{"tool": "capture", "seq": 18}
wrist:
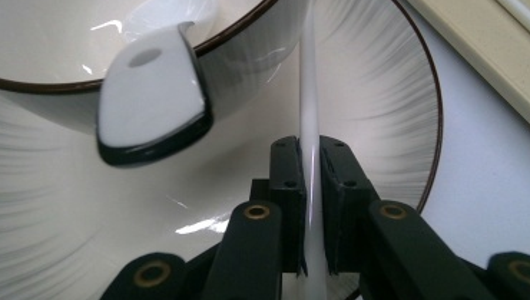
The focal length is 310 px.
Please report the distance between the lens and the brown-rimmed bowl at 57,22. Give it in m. 0.117 m
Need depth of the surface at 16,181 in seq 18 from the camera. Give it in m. 0.126 m
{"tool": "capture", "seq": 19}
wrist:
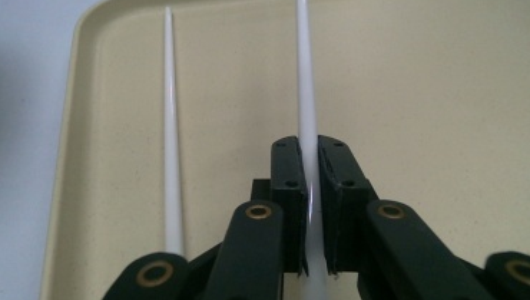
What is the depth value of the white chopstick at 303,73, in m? 0.132 m
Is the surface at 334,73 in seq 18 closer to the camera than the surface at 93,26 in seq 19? Yes
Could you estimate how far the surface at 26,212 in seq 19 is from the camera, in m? 0.123 m
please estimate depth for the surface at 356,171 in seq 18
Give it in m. 0.081 m
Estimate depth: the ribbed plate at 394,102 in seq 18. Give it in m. 0.121 m
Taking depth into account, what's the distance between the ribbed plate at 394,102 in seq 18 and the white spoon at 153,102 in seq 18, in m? 0.101 m
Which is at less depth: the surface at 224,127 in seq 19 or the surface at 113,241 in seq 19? The surface at 113,241 in seq 19
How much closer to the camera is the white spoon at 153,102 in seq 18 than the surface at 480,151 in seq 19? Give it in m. 0.096 m
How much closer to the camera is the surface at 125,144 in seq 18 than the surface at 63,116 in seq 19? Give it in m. 0.090 m
